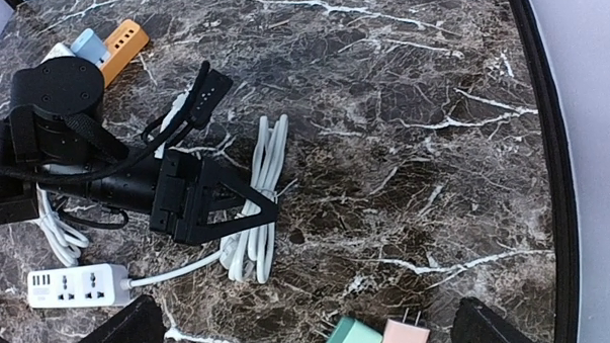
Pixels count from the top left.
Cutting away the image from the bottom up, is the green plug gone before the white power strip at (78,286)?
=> Yes
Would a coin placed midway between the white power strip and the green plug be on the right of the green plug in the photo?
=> No
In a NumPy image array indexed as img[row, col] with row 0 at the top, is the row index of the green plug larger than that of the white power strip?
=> Yes
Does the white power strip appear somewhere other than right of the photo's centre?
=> Yes
